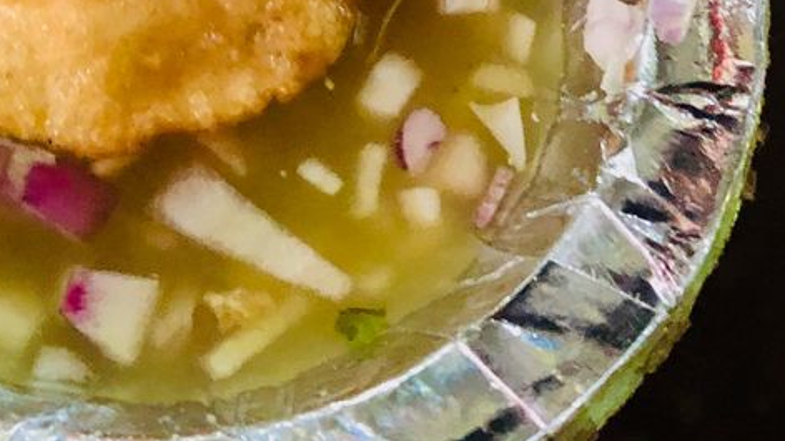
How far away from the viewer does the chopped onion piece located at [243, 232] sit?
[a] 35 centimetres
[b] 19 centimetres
[b] 19 centimetres
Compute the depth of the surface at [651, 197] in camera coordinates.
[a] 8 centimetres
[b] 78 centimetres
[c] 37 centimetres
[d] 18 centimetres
[d] 18 centimetres
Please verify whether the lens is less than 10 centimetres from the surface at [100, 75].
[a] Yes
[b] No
[b] No
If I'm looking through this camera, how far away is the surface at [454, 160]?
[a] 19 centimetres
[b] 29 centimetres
[a] 19 centimetres
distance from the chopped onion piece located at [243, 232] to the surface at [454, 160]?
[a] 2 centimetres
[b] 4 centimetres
[a] 2 centimetres
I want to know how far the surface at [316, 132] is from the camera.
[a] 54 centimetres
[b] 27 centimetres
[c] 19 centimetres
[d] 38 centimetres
[c] 19 centimetres
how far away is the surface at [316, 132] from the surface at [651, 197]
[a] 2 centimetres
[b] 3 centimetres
[b] 3 centimetres
